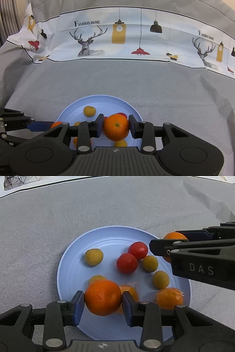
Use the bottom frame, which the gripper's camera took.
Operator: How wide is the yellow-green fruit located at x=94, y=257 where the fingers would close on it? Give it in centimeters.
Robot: About 3.0 cm across.
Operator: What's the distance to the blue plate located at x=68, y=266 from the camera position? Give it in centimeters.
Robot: I'd say 23.9 cm.
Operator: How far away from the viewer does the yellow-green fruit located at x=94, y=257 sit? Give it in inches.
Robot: Around 9.7 in.
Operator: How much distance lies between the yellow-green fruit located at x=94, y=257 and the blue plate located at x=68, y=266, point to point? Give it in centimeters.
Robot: The distance is about 4.0 cm.
